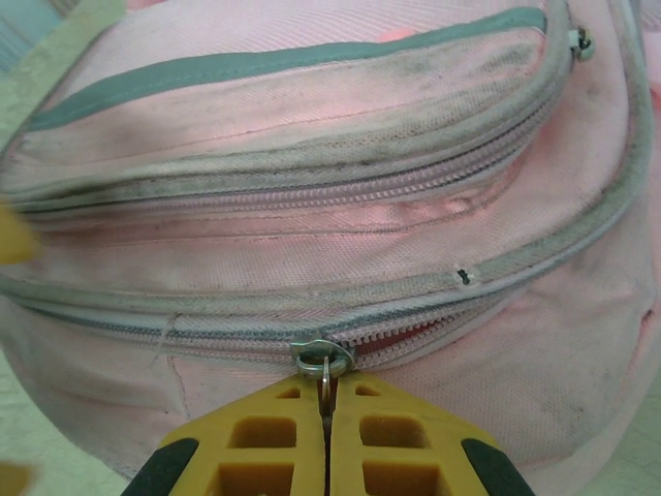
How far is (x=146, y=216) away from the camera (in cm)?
10.8

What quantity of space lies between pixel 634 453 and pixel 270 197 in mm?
182

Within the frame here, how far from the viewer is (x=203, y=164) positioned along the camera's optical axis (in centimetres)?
10.0

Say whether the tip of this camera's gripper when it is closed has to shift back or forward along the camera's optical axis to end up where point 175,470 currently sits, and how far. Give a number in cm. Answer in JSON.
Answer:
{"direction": "back", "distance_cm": 3.7}

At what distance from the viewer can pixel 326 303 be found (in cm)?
9.0

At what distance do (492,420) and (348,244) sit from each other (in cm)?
5.7

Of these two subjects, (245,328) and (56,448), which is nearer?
(245,328)

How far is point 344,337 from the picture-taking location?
0.087m

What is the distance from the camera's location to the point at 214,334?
0.308ft

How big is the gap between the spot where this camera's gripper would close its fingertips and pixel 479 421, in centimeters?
3.9

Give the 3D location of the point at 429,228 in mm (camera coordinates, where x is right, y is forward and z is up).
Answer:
(25, 100, 4)

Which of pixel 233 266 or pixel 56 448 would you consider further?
pixel 56 448

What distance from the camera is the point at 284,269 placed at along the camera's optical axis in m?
0.097

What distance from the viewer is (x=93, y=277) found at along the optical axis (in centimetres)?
11.0

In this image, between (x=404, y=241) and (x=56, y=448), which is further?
(x=56, y=448)

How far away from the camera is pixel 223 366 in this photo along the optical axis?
0.318 feet

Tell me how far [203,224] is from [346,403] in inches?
2.33

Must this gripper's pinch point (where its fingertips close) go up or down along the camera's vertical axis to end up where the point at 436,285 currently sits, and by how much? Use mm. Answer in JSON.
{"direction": "up", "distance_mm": 25}

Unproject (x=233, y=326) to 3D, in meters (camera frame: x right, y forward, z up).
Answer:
(-0.021, 0.092, -0.018)

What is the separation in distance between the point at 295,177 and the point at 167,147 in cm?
4.7

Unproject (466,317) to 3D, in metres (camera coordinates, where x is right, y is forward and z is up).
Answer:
(0.033, 0.096, -0.017)

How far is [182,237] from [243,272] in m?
0.023

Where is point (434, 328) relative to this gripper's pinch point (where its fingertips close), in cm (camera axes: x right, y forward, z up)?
(2.4, 0.0, 1.5)

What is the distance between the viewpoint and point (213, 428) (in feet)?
0.221

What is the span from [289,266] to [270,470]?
0.047 m
